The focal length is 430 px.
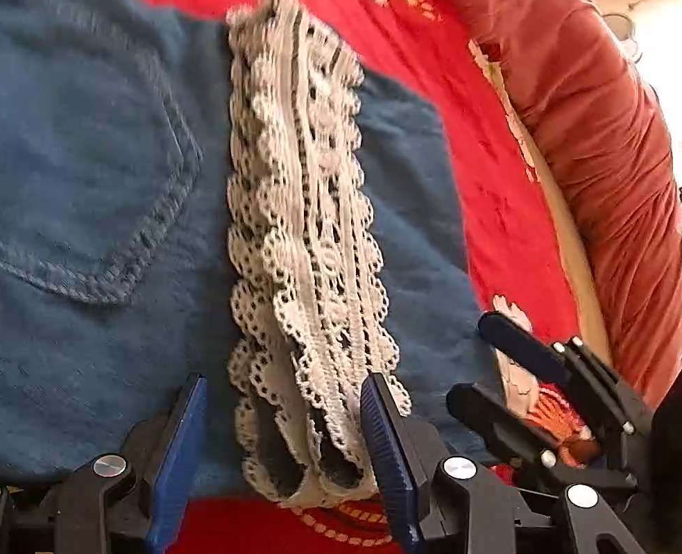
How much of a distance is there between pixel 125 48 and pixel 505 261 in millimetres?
329

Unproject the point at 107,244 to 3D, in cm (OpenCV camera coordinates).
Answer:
(-6.1, -0.9, 10.1)

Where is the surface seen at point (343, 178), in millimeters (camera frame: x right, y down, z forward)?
(2, -38, 162)

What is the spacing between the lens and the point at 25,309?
2.91 inches

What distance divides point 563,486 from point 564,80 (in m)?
0.764

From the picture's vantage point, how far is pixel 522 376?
294 millimetres

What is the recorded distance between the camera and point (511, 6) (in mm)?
595

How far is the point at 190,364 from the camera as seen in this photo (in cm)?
11.0

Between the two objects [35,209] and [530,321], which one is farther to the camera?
[530,321]

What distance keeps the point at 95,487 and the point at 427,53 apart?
1.649ft

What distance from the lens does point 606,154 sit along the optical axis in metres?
0.700

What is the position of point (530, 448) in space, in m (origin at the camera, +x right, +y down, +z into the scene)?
(0.077, 0.066, 0.148)

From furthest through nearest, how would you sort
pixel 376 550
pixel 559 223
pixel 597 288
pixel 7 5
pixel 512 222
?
1. pixel 597 288
2. pixel 559 223
3. pixel 512 222
4. pixel 376 550
5. pixel 7 5

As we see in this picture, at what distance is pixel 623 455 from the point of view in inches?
6.39

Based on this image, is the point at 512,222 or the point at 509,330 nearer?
the point at 509,330

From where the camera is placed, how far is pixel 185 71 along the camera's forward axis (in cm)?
13.9

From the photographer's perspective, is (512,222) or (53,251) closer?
(53,251)

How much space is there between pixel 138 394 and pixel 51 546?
0.047 m

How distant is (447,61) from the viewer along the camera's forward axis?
1.540 ft

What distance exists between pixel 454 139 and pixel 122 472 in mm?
381

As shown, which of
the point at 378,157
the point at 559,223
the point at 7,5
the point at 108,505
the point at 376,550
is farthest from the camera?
the point at 559,223

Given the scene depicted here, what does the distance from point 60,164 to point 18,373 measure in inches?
2.33

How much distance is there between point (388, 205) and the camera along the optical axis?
20.2cm
